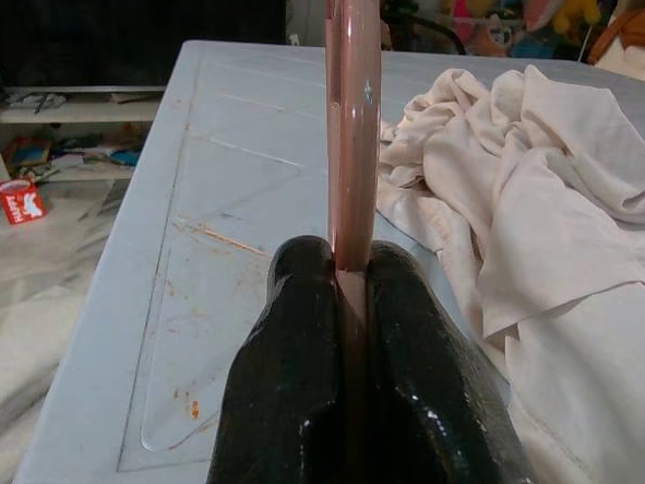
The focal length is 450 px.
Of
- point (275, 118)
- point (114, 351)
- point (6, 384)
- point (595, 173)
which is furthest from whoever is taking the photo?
point (6, 384)

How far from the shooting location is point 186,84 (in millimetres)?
540

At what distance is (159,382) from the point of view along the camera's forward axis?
0.17 metres

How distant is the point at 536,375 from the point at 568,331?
0.064 feet

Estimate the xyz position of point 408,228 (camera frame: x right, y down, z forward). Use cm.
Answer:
(5.1, -0.8, 26.5)

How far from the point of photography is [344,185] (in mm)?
79

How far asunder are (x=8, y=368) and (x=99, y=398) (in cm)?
111.3

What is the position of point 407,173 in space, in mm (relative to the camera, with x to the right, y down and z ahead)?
(56, -45, 291)

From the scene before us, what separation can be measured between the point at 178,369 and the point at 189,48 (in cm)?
68.1

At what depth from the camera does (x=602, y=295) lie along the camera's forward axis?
16.2cm

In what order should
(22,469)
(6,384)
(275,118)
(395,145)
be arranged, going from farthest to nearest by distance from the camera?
(6,384) > (275,118) > (395,145) > (22,469)

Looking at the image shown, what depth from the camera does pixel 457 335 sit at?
0.07m

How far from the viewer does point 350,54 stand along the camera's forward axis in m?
0.07

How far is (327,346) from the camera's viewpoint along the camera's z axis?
6.2 cm

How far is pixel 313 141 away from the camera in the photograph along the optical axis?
390 millimetres

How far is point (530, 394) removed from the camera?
164 millimetres

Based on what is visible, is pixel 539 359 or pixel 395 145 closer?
pixel 539 359

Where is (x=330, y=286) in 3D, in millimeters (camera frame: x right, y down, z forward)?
(1, 7, 74)

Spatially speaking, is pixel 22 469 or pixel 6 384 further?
pixel 6 384

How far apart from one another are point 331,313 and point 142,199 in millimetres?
258

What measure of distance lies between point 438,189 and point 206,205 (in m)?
0.14

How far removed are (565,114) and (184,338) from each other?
244 mm

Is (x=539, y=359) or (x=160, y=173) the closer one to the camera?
(x=539, y=359)
